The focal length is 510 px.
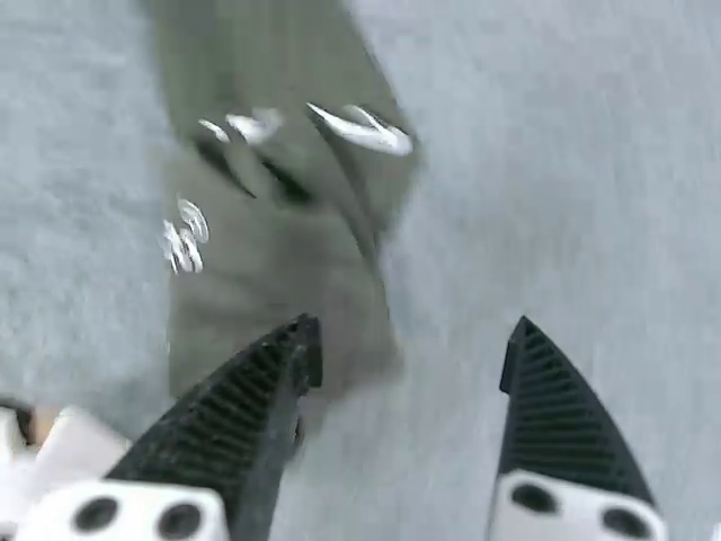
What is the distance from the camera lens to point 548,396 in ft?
0.327

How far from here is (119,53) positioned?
0.780 feet

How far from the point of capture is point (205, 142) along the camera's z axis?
25.4cm

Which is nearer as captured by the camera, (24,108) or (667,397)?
(24,108)

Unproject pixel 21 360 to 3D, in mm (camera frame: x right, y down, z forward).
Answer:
(-162, 47, 249)

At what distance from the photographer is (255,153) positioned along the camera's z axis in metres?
0.261

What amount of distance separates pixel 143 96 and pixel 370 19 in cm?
12.0

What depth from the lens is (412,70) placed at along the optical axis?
0.278 metres

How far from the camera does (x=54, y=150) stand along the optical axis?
0.780ft

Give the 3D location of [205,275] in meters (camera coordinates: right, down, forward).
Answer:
(-0.077, 0.006, 0.266)

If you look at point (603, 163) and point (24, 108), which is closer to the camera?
point (24, 108)

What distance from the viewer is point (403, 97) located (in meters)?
0.279

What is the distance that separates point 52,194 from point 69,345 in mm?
74

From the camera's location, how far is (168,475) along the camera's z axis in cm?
8.2

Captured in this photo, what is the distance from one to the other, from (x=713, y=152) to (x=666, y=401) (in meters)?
0.176

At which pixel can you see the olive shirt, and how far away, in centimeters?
[282, 225], 27.2 centimeters

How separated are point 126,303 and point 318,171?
0.118 m

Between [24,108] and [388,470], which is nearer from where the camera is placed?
[24,108]
